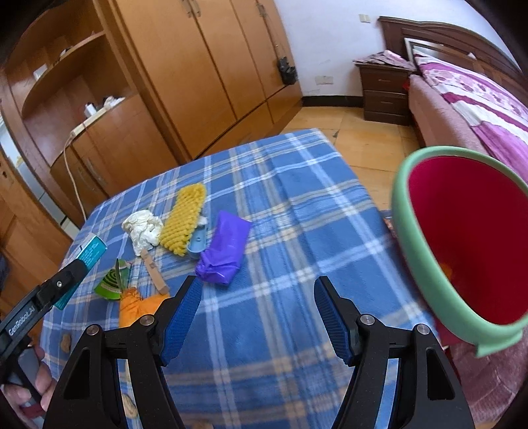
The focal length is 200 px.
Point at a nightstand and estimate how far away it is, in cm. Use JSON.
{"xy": [385, 103], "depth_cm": 117.4}
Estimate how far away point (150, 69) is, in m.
0.523
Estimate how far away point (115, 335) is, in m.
0.063
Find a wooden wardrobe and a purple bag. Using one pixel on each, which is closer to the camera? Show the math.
Wooden wardrobe: pixel (193, 67), depth ≈ 68.5 cm
Purple bag: pixel (218, 264), depth ≈ 16.5 cm
Comparison: 16.5 < 68.5
Answer: purple bag
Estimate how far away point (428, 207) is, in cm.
22.4
